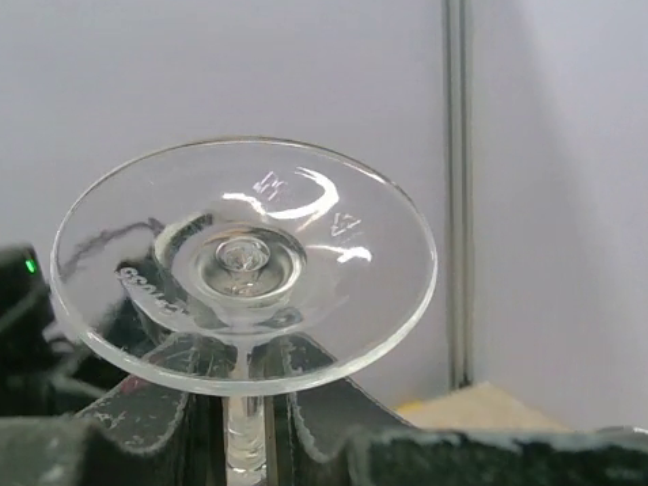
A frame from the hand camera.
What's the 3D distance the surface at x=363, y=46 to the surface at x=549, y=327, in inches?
19.1 in
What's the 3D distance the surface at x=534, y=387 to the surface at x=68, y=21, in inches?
32.8 in
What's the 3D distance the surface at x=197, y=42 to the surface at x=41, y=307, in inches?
19.1 in
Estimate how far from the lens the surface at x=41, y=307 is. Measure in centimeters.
34.0 cm
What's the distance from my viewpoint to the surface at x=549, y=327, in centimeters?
88.8 cm
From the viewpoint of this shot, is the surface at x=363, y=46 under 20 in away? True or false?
false
